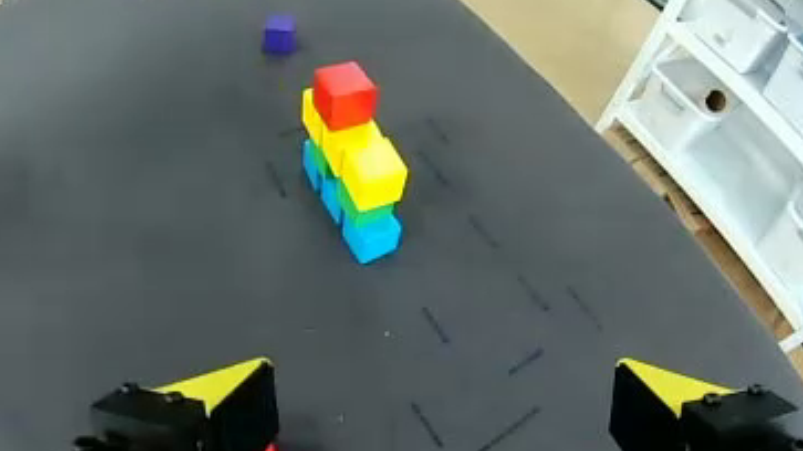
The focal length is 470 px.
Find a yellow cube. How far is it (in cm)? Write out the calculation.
Location: (374, 173)
Endpoints: (359, 149), (391, 205)
Apparent span = √((391 - 359)² + (205 - 149)²) = 64 px
Real span ≈ 4.1 cm
Distance = focal length × real span / apparent span = 470 × 4.1 / 64 = 30.1 cm
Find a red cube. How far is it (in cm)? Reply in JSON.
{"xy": [346, 96], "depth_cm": 26.9}
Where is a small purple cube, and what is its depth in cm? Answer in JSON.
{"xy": [282, 25], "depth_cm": 44.3}
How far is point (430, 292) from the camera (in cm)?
33.7
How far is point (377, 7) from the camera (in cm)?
56.7
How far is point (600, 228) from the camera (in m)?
0.43
